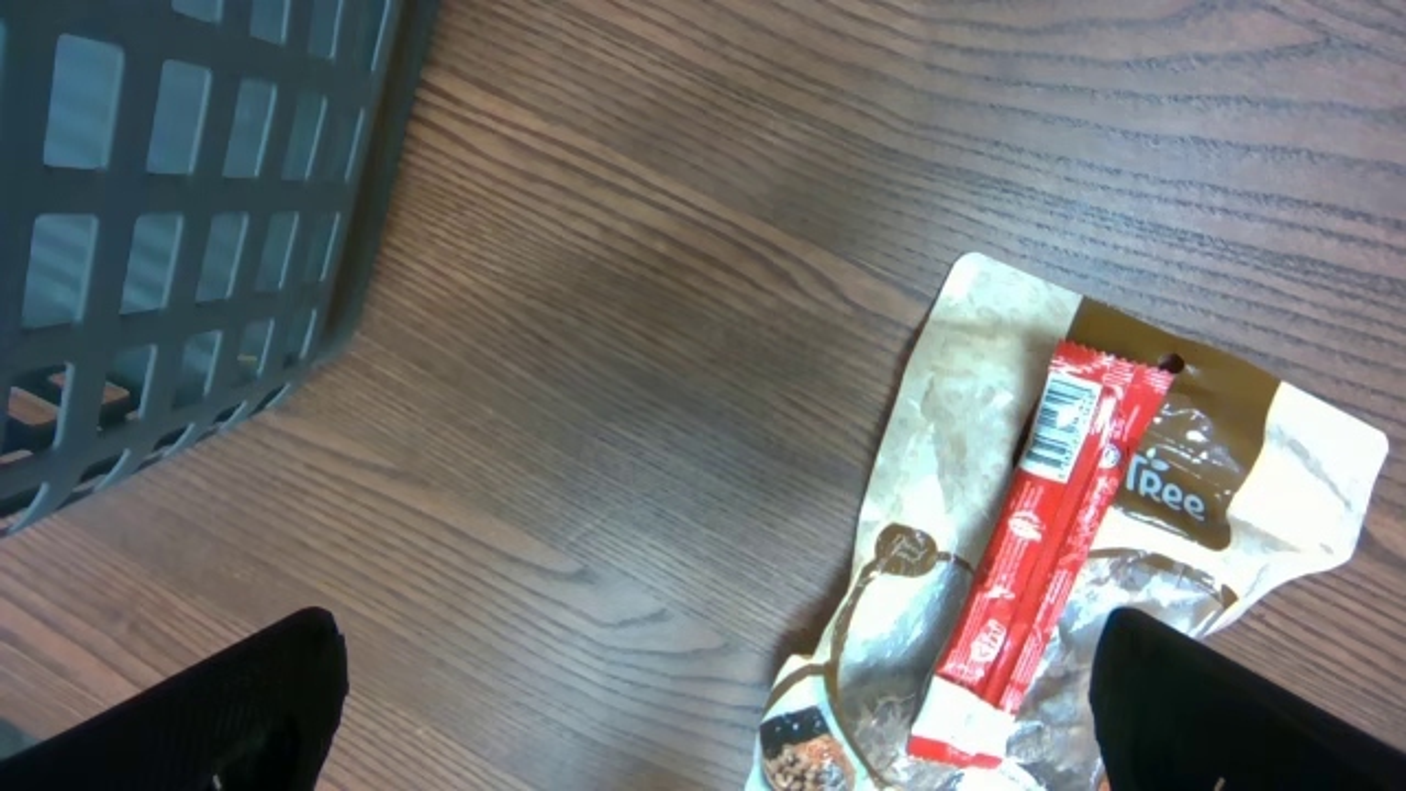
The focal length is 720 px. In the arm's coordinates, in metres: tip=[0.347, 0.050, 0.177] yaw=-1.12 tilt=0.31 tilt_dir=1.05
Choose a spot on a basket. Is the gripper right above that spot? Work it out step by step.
Basket: at (176, 198)
Spot straight below the gripper: (789, 393)
Error right in the picture: about -0.143 m
Error up in the picture: about 0.065 m
Picture right, in the arm's axes = (cos(yaw), sin(yaw)) = (cos(-1.12), sin(-1.12)) = (0.436, -0.900)
Picture up, in the arm's axes = (-sin(yaw), cos(yaw)) = (0.900, 0.436)
Move = error right * picture right + error up * picture up = -0.143 * (0.436, -0.900) + 0.065 * (0.900, 0.436) = (-0.004, 0.157) m
Target = tip + move = (0.347, 0.050) + (-0.004, 0.157) = (0.343, 0.207) m
Distance to move = sqrt((-0.004)^2 + 0.157^2) = 0.157 m
Lined up (within 0.02 m)? 0.157 >= 0.02, so no
